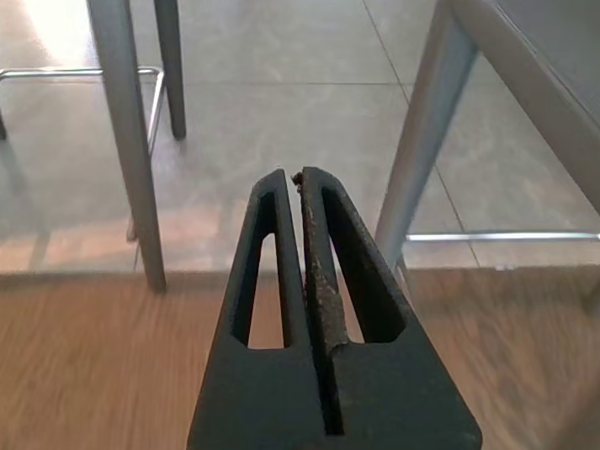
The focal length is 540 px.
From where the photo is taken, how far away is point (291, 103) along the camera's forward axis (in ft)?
4.461

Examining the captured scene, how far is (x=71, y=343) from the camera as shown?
84.4 centimetres

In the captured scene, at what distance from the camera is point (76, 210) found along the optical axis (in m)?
1.040

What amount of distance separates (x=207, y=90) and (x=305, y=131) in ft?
0.974

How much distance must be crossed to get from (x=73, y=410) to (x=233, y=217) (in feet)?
1.508

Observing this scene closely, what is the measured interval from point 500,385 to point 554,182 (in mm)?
538

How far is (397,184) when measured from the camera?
2.318 ft

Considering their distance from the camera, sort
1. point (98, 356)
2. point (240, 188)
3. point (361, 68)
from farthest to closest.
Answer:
point (361, 68)
point (240, 188)
point (98, 356)

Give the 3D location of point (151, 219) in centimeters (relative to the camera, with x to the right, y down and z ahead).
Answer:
(-22.1, -0.9, 79.8)

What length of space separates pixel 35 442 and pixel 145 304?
0.263m

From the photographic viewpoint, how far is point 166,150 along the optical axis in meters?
1.194

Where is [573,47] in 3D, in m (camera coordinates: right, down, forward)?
(0.180, -0.118, 0.366)

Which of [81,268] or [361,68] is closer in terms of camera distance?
[81,268]

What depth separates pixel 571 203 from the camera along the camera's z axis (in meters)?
1.172

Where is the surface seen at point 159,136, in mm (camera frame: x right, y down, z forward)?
(-324, -205, 1229)

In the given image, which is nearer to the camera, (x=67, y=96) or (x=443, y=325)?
(x=443, y=325)

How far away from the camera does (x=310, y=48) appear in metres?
1.563

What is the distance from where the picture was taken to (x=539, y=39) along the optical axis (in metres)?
0.393

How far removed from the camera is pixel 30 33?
4.975 feet

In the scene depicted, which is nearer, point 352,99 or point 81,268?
point 81,268

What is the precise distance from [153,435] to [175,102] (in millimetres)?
680

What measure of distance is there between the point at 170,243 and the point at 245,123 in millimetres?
413

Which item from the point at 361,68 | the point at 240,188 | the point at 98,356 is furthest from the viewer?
the point at 361,68
